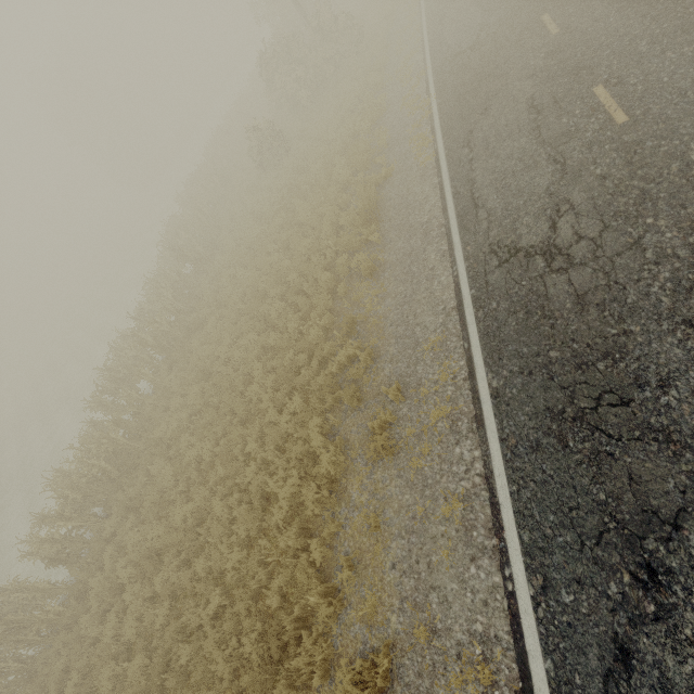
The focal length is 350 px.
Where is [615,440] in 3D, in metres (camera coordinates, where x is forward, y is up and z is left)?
(4.68, -1.26, -3.62)

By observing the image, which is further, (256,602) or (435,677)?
(256,602)

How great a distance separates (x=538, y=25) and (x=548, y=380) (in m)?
11.6

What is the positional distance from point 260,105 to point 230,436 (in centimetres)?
3138

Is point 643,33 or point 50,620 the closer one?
point 643,33

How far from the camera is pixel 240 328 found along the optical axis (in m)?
13.2

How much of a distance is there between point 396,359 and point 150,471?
396 inches

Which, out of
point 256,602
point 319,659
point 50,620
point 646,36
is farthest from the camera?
point 50,620

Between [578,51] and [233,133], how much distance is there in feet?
86.7

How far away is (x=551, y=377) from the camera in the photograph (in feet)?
18.2

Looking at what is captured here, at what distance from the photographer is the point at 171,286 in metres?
17.4

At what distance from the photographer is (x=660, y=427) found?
445 centimetres

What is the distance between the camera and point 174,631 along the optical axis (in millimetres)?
7664

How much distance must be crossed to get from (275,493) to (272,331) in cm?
540

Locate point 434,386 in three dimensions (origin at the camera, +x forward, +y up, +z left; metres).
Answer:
(6.98, -0.80, -1.76)

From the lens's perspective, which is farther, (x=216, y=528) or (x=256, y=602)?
(x=216, y=528)

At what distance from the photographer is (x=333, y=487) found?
23.3 ft

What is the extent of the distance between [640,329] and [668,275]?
3.15ft

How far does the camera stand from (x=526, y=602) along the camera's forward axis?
4.49 meters

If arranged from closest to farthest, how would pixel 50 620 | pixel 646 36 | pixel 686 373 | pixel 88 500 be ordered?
pixel 686 373 < pixel 646 36 < pixel 50 620 < pixel 88 500

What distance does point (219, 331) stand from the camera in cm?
1360
